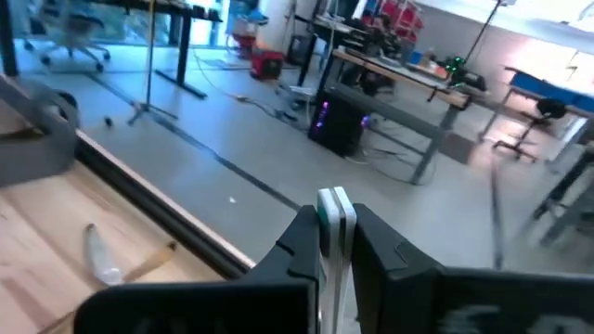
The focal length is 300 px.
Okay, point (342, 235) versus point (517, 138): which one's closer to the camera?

Point (342, 235)

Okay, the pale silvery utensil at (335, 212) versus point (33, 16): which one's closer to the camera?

The pale silvery utensil at (335, 212)

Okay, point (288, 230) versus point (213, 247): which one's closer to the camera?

Point (288, 230)

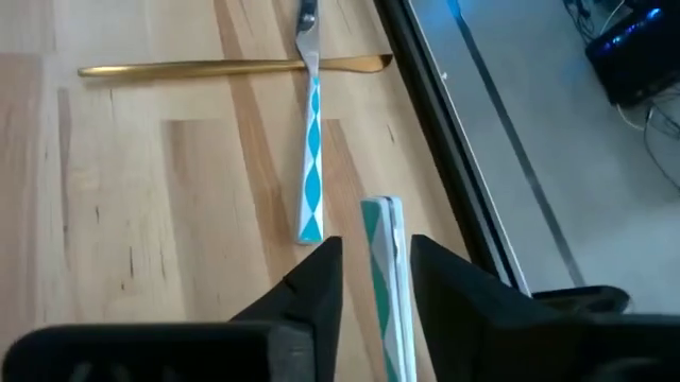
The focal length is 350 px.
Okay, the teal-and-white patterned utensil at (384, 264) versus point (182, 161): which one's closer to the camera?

The teal-and-white patterned utensil at (384, 264)

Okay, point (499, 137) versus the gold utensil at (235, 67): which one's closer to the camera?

The gold utensil at (235, 67)

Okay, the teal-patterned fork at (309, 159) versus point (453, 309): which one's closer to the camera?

Point (453, 309)

